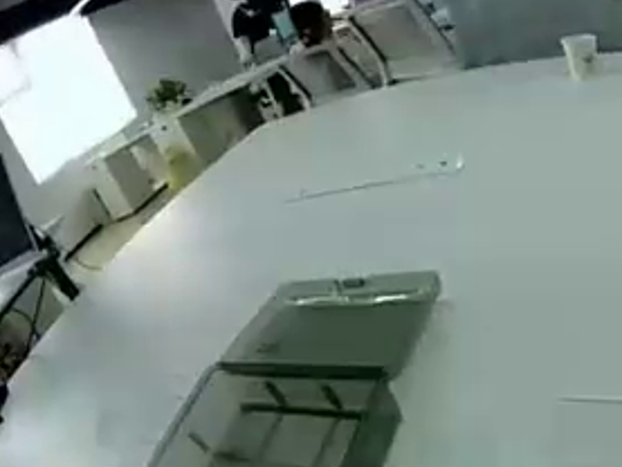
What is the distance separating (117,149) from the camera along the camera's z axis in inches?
181.04

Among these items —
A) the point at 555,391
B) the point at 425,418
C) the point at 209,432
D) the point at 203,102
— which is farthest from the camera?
the point at 203,102

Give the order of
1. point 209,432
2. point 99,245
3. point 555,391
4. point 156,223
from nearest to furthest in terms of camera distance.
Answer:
point 555,391
point 209,432
point 156,223
point 99,245

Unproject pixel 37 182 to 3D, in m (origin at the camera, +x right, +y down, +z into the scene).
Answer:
(-2.897, -0.682, 4.419)

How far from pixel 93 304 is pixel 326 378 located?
25.16 inches

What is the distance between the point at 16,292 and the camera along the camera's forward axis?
0.816 metres

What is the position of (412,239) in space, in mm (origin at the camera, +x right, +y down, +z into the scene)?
(107, 5, 497)

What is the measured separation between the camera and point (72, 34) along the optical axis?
15.637ft

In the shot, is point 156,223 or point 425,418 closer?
point 425,418

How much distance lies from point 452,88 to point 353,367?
0.848 metres

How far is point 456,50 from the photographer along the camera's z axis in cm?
120.9

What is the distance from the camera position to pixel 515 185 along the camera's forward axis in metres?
0.508

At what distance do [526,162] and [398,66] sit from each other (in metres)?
1.670

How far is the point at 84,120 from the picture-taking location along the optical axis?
486.3cm

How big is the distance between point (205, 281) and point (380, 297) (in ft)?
1.037

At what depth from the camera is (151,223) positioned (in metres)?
1.056

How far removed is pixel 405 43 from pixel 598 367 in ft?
6.312

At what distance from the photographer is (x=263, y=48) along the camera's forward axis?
180.70 inches

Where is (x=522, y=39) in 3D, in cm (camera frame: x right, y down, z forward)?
(53.3, -55.6, 112.1)

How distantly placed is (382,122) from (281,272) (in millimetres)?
495

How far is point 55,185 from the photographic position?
4.577m

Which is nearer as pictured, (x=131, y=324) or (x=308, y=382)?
(x=308, y=382)

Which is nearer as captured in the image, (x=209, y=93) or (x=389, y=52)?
(x=389, y=52)
